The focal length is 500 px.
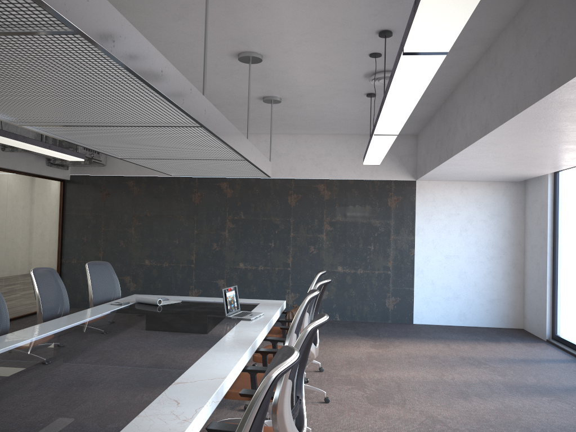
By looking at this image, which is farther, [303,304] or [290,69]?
[290,69]

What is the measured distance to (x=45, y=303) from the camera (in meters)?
4.80

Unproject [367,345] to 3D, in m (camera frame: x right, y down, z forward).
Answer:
(1.12, 1.83, 7.06)

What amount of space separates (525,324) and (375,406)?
16.7ft

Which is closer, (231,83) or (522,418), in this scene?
(522,418)

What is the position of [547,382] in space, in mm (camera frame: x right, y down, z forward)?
(2861, 1837, 5503)

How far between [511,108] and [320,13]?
170 cm

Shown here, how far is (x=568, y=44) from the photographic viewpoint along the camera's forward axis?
2986 mm

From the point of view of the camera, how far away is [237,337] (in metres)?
3.93

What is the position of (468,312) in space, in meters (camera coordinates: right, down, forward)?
(3.16, 1.69, 8.74)

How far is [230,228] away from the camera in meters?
9.22

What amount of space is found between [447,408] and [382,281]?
14.3 ft

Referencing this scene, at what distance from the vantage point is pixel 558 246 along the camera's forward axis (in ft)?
24.7

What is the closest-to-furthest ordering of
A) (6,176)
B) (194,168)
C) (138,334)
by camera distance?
(138,334) < (194,168) < (6,176)

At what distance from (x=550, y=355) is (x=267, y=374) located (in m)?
6.39

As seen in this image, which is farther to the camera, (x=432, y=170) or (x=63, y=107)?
(x=432, y=170)

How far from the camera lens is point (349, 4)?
3835mm

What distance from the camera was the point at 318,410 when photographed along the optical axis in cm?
446

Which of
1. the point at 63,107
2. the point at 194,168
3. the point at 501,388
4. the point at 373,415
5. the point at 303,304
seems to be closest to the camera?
the point at 63,107

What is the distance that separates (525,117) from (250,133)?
19.4ft

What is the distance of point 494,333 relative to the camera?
26.9ft

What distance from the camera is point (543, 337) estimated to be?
7792 mm

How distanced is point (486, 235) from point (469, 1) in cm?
758
